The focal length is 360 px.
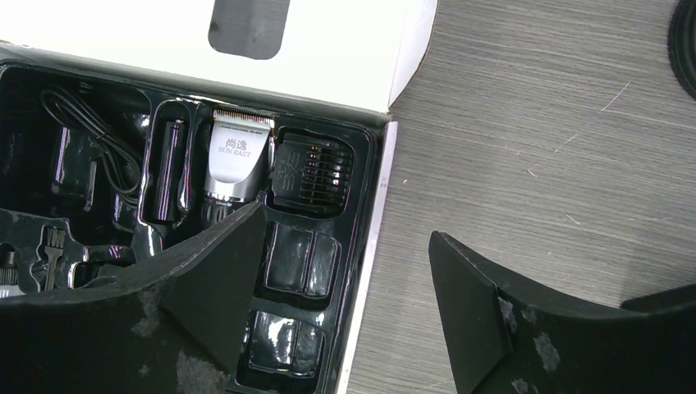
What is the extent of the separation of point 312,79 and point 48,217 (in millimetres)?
199

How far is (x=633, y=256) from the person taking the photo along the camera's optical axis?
0.27 meters

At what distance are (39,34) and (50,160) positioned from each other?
0.08 m

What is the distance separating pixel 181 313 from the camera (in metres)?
0.08

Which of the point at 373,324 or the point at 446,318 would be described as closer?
the point at 446,318

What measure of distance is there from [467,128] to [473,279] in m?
0.19

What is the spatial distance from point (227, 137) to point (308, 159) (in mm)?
56

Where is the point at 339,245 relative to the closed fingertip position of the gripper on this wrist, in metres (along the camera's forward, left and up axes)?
(0.078, 0.004, -0.013)

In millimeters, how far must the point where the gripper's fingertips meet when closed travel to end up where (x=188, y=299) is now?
75

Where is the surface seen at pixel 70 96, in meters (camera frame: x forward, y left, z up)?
(0.237, 0.189, 0.069)

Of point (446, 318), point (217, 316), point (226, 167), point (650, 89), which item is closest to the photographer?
point (217, 316)

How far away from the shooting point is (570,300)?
0.08m

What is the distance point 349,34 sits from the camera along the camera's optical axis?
208 mm

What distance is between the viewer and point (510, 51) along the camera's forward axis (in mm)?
262

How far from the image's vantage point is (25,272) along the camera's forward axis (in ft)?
0.78

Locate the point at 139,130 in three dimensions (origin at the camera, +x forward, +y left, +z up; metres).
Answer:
(0.247, 0.148, 0.048)

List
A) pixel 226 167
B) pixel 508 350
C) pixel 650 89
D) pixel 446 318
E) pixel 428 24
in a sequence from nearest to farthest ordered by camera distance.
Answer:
pixel 508 350 → pixel 446 318 → pixel 428 24 → pixel 226 167 → pixel 650 89

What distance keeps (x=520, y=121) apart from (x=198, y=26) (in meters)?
0.23

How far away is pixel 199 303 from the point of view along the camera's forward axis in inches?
3.51

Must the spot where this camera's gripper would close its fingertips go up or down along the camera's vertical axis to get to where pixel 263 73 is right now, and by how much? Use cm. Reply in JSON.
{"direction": "up", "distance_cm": 9.1}

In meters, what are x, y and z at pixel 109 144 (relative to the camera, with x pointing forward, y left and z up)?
(0.241, 0.165, 0.037)

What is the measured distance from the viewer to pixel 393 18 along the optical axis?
0.21m

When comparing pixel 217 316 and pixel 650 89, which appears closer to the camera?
pixel 217 316

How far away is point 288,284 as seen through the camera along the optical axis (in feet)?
0.77

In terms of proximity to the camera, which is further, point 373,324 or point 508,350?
point 373,324

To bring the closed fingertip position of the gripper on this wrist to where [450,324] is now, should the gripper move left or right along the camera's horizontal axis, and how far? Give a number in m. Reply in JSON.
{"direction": "right", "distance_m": 0.037}

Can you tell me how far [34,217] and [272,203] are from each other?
16.0 centimetres
